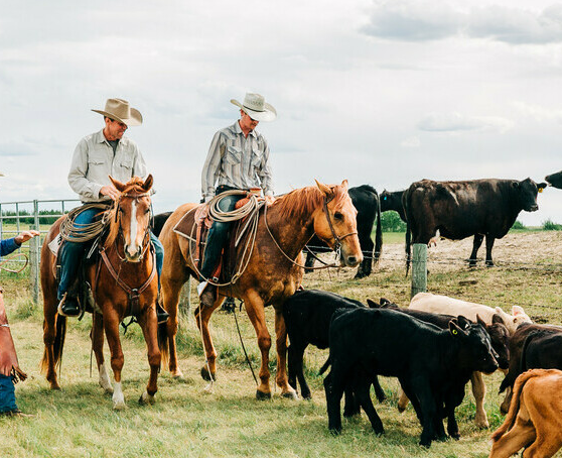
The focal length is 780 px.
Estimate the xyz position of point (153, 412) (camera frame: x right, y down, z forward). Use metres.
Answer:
(-1.25, 1.80, 7.70)

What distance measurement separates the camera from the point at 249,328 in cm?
1260

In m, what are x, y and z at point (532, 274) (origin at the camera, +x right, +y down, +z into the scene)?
(5.15, 0.94, 15.89)

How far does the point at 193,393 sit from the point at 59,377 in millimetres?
1823

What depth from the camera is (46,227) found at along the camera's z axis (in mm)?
29459

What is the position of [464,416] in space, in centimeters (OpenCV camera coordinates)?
(174, 177, 735)

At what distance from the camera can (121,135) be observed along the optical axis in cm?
858

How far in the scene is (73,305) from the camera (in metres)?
8.15

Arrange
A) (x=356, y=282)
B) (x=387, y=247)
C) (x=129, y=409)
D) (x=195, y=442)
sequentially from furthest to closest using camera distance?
(x=387, y=247)
(x=356, y=282)
(x=129, y=409)
(x=195, y=442)

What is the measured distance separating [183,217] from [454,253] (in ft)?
38.9

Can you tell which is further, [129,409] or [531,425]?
[129,409]

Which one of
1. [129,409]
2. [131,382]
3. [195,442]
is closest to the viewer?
[195,442]

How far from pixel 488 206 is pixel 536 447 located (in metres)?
14.3

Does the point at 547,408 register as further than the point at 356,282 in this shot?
No

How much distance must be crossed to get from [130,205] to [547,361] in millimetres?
3942

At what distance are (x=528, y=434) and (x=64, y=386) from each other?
5534mm

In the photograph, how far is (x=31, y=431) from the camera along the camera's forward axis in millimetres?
6699

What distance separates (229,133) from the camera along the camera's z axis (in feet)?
31.2

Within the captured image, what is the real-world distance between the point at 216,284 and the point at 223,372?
1577 mm

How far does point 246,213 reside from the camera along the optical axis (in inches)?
340

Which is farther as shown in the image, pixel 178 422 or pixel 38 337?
pixel 38 337

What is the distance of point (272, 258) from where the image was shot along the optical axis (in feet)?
27.5

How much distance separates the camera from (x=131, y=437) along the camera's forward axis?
663 cm
